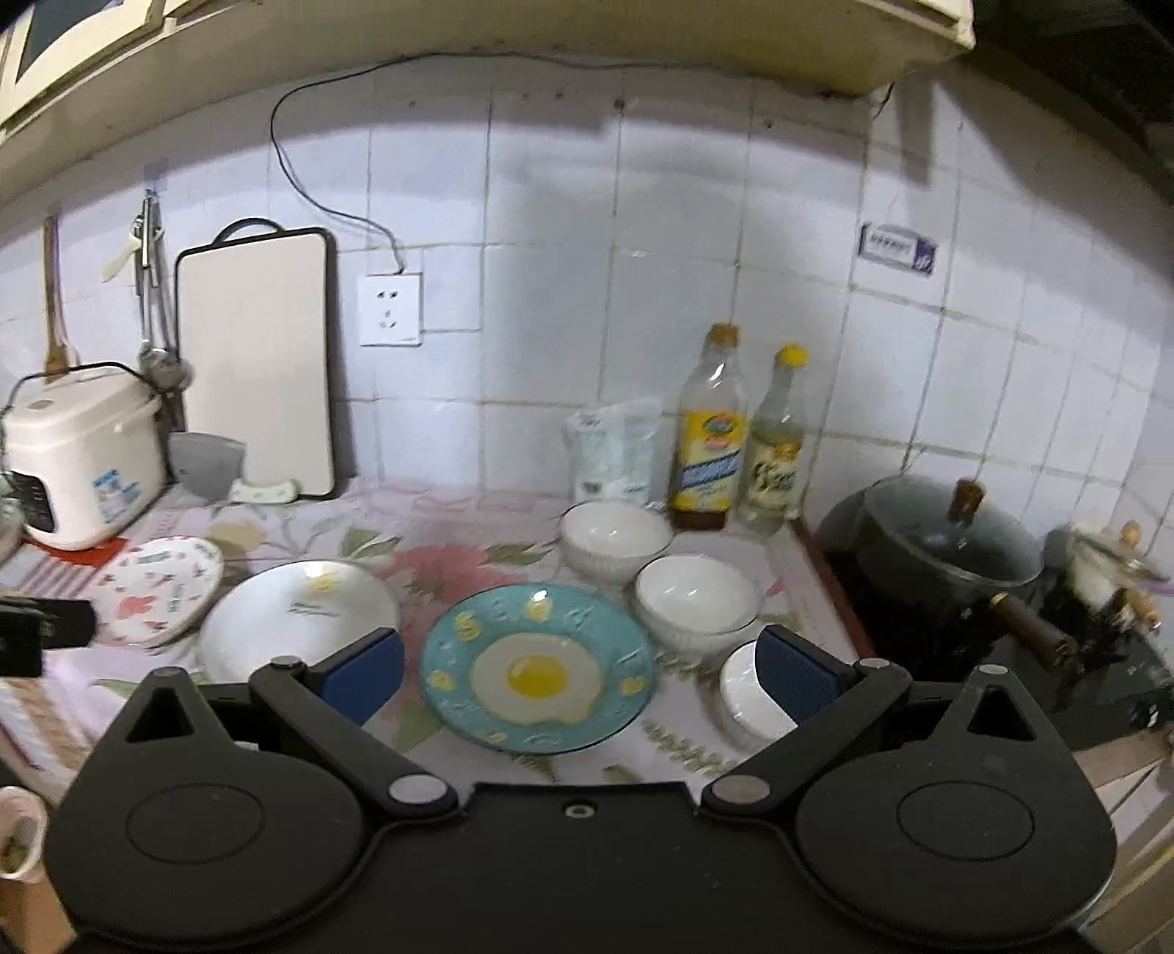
The real width of the egg plate is roughly 0.199 m.
The photo places the egg plate at a depth of 0.477 m.
In camera coordinates, the cleaver has a depth of 0.685 m.
The cutting board sits 0.607 m from the camera.
Taking depth into account, the egg plate at pixel (527, 667) and the cutting board at pixel (250, 299) are 0.596 m apart.
